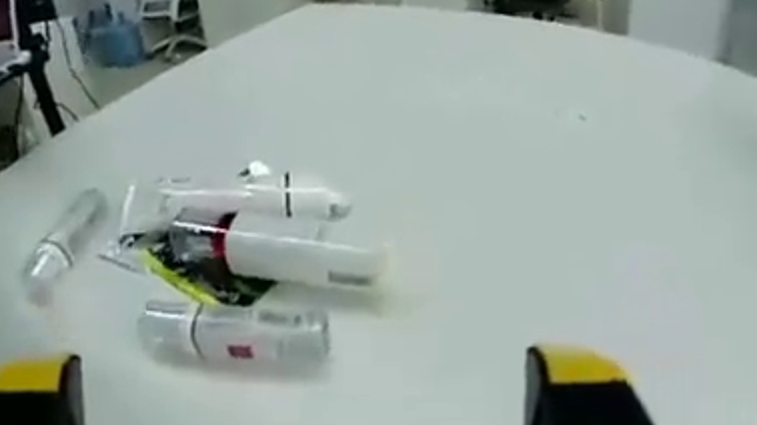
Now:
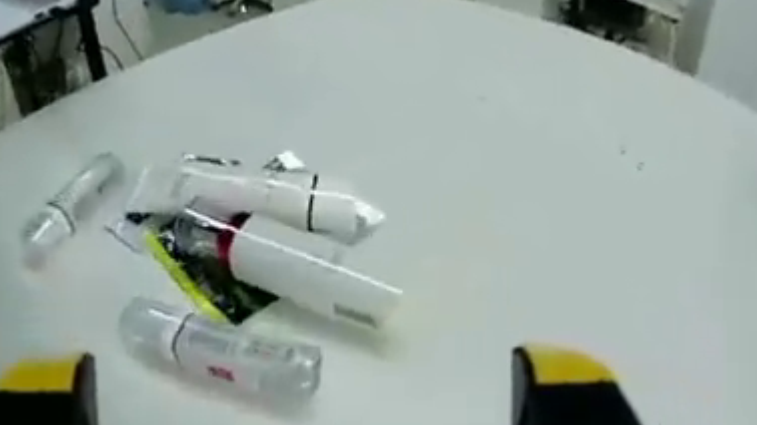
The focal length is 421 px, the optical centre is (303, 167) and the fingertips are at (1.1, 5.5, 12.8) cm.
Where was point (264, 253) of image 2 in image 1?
[255, 244]
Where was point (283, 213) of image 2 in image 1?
[265, 208]
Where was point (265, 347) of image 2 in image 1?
[275, 319]
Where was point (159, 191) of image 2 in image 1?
[147, 211]
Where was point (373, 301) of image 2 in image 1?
[364, 261]
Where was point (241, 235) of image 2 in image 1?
[231, 234]
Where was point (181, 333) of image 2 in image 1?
[196, 323]
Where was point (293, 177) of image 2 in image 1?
[267, 180]
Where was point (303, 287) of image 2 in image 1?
[297, 264]
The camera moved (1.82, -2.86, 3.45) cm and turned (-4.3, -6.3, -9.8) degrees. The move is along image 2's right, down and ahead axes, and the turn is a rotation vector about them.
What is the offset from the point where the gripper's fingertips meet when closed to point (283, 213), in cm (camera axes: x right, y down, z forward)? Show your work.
Match in image 1: (265, 208)
Lens distortion: small
With the camera's turn undone = (265, 208) rotated by (4.3, 6.3, 9.8) degrees = (308, 173)
Disparity in y = 173 - 213 = -40 px
Pixels from centre = 173 - 167 = 6 px
Depth = (focal length * move down - pixels from centre * move ahead) / disparity = (421 * (-2.86) - 6 * 3.45) / (-40) = (-1204.06 - 20.7) / (-40) = -1224.76 / (-40) = 30.6 cm
Right of the camera = (x - centre x) * depth / focal length = (283 - 303) * 30.6 / 421 = -1.5 cm
Down from the camera = (y - centre y) * depth / focal length = (213 - 167) * 30.6 / 421 = 3.3 cm
From the fingertips = (right, down, depth) - fingertips = (-1.5, 3.3, 30.6) - (1.1, 5.5, 12.8) = (-2.6, -2.2, 17.8) cm
Between the fingers? no
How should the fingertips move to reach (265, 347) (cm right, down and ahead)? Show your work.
Match in image 1: (275, 319)
Lens distortion: too large to triangulate
Estimated depth ≈ 21.5 cm
Right of the camera ≈ -2.1 cm
Down from the camera ≈ 9.9 cm
From the fingertips = (right, down, depth) - fingertips = (-2.1, 9.9, 21.5) - (1.1, 5.5, 12.8) = (-3.2, 4.4, 8.7) cm
Between the fingers? no
